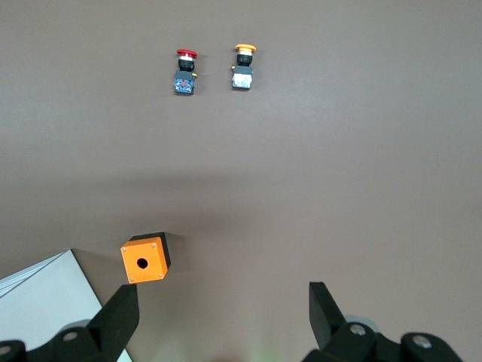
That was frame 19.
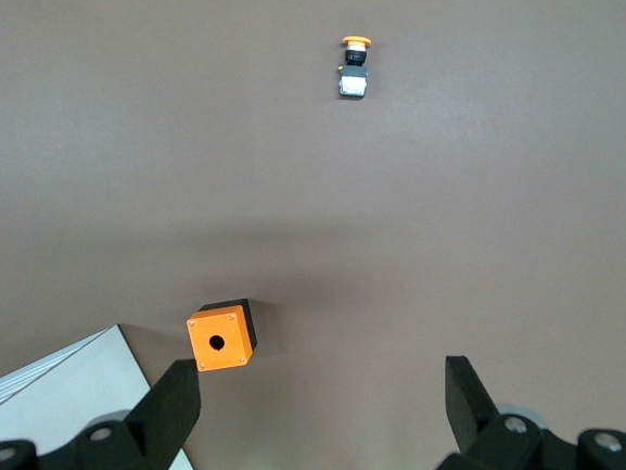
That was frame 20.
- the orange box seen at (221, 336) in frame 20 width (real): 86 mm
